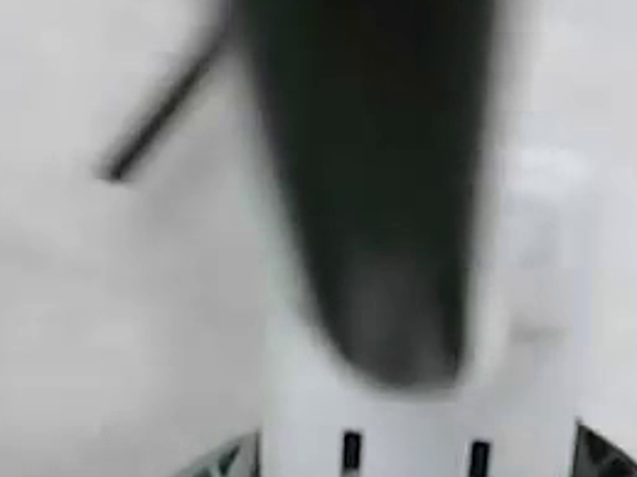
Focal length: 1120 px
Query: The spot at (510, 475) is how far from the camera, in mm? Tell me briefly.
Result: The estimated depth of the spot at (510, 475) from the camera is 107mm.
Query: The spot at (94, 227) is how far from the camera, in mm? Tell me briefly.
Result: The estimated depth of the spot at (94, 227) from the camera is 129mm.
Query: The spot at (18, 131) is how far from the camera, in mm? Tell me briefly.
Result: The estimated depth of the spot at (18, 131) from the camera is 125mm.
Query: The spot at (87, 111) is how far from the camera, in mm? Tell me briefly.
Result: The estimated depth of the spot at (87, 111) from the camera is 124mm.
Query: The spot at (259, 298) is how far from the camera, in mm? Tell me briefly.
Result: The estimated depth of the spot at (259, 298) from the camera is 131mm.
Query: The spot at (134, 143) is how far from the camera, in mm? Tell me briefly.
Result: The estimated depth of the spot at (134, 143) from the camera is 125mm.
